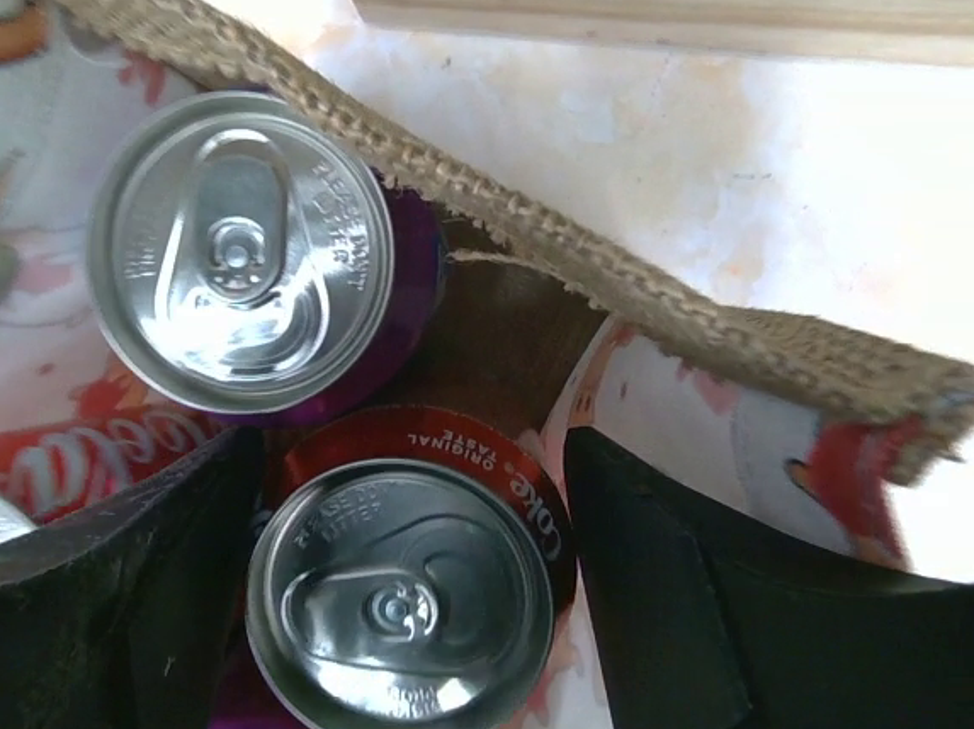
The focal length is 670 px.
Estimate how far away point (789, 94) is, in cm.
20.7
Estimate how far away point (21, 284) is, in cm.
11.5
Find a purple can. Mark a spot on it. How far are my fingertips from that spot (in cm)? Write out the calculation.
Where the fingertips would meet: pixel (414, 439), depth ≈ 14.9 cm
Purple can: pixel (267, 284), depth ≈ 11.0 cm
Forward = object depth - fingertip depth = 11.0 - 14.9 = -3.9 cm
Right of the fingertips ≈ -2.3 cm
Down from the fingertips ≈ -3.1 cm
Straight-line distance = sqrt(forward^2 + right^2 + down^2) = sqrt((-3.9)^2 + (-2.3)^2 + (-3.1)^2) = 5.5 cm
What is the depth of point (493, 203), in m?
0.071
